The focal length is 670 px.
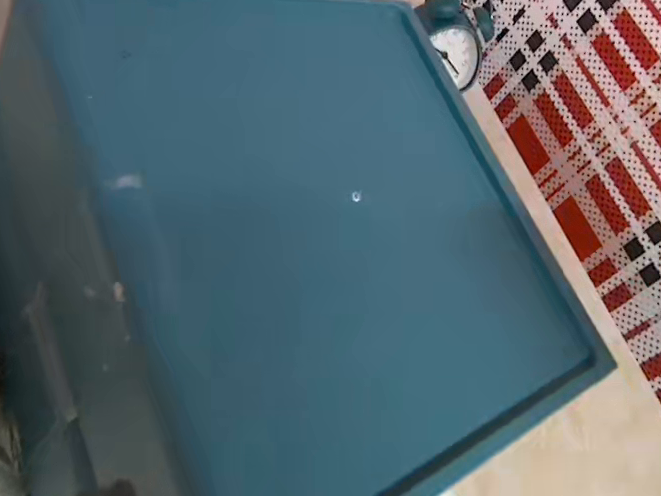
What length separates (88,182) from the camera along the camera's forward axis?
22.1 cm

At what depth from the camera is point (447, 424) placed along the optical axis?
0.237 meters

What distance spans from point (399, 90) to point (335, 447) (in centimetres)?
16.4

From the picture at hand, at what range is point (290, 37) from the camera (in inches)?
11.50

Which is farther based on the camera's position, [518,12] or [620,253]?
[518,12]

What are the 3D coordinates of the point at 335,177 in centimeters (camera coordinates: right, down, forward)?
(0.4, -2.7, 26.9)

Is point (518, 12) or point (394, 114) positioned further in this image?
point (518, 12)

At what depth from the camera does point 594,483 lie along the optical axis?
56.4cm

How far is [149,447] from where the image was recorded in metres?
0.208

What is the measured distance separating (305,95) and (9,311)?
13.9 cm

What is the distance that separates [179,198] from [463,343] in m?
0.114

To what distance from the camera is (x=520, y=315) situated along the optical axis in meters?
0.281

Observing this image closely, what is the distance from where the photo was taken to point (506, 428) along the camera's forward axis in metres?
0.244

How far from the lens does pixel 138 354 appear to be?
0.208 metres

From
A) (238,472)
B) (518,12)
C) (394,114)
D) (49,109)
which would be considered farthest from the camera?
(518,12)

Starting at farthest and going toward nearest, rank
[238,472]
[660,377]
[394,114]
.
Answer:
[660,377]
[394,114]
[238,472]

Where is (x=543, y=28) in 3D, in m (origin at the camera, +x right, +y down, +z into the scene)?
(0.257, -0.246, 0.756)

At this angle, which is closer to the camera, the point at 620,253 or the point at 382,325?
the point at 382,325

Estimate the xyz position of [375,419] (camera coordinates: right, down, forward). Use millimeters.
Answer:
(17, 50, 226)

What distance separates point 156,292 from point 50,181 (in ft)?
0.203

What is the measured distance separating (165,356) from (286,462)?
44 mm

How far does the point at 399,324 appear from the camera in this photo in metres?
0.250

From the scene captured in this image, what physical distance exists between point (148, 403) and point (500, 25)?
0.721 m
